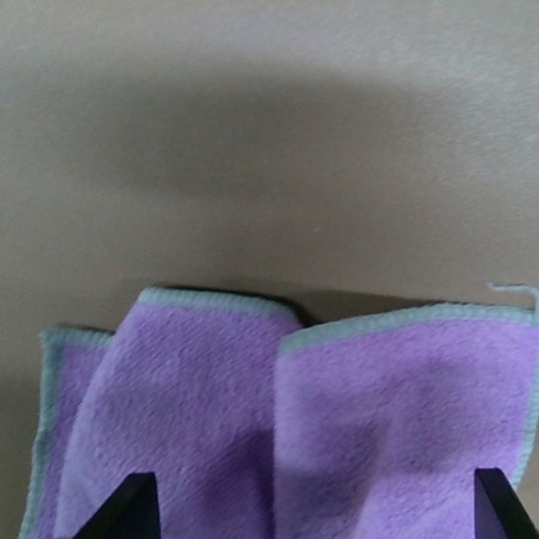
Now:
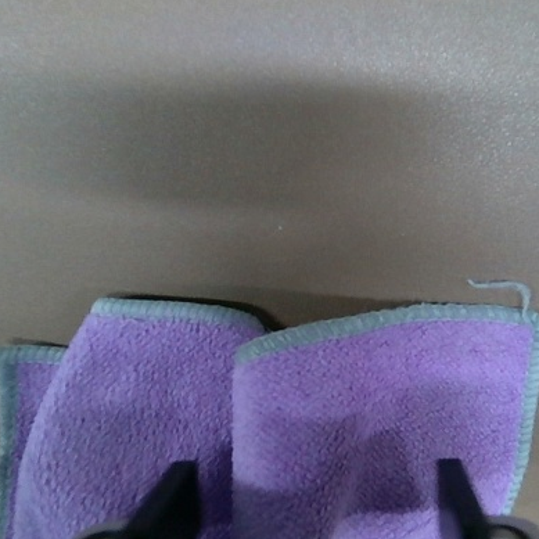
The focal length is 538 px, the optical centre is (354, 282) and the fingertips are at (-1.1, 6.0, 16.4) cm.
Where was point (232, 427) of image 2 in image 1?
[274, 410]
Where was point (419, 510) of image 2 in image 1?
[436, 490]
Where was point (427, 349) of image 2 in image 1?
[447, 345]
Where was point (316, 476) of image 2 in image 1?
[353, 456]
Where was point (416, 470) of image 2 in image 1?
[435, 454]
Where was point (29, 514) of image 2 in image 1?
[77, 487]
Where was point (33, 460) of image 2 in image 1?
[85, 436]
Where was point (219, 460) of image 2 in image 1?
[256, 440]
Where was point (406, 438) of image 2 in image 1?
[426, 425]
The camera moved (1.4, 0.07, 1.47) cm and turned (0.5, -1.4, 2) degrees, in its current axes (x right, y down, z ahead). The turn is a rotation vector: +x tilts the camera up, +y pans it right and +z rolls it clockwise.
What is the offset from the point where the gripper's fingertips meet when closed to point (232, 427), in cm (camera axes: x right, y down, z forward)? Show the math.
In image 1: (274, 410)
Lens distortion: small
Corrected for the turn = (274, 410) rotated by (-0.5, 1.4, -2) degrees = (292, 417)
Shift in x = 292 − 232 = 60 px
Pixels from centre = 292 − 354 = -62 px
Depth = (focal length × move right − pixels from centre × move ahead) / shift = (538 × 1.4 − (-62) × 1.47) / 60 = (753.2 − (-91.14)) / 60 = 844.34 / 60 = 14.1 cm
Right of the camera = (x − centre x) × depth / focal length = (232 − 354) × 14.1 / 538 = -3.2 cm
Down from the camera = (y − centre y) × depth / focal length = (427 − 282) × 14.1 / 538 = 3.8 cm
From the fingertips = (right, down, depth) − fingertips = (-3.2, 3.8, 14.1) − (-1.1, 6.0, 16.4) = (-2.1, -2.2, -2.3) cm
Between the fingers? no
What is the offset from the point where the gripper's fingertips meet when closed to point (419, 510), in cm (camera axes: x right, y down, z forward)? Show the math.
In image 1: (436, 490)
Lens distortion: small
Corrected for the turn = (436, 490) rotated by (-0.5, 1.4, -2) degrees = (457, 493)
Shift in x = 457 − 419 = 38 px
Pixels from centre = 457 − 354 = 103 px
Depth = (focal length × move right − pixels from centre × move ahead) / shift = (538 × 1.4 − 103 × 1.47) / 38 = (753.2 − 151.41) / 38 = 601.79 / 38 = 15.8 cm
Right of the camera = (x − centre x) × depth / focal length = (419 − 354) × 15.8 / 538 = 1.9 cm
Down from the camera = (y − centre y) × depth / focal length = (510 − 282) × 15.8 / 538 = 6.7 cm
From the fingertips = (right, down, depth) − fingertips = (1.9, 6.7, 15.8) − (-1.1, 6.0, 16.4) = (3.0, 0.7, -0.6) cm
Between the fingers? maybe
